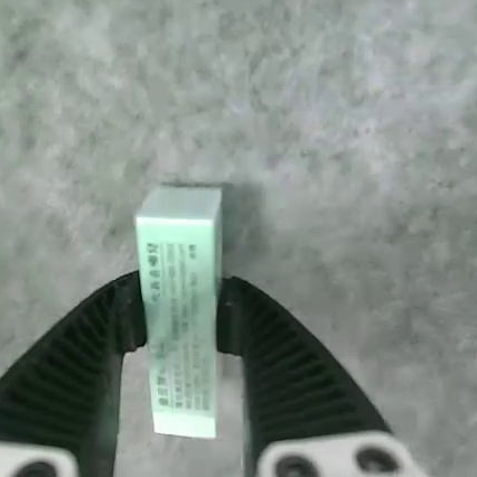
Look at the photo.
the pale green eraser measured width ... 16mm
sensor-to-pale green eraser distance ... 112mm
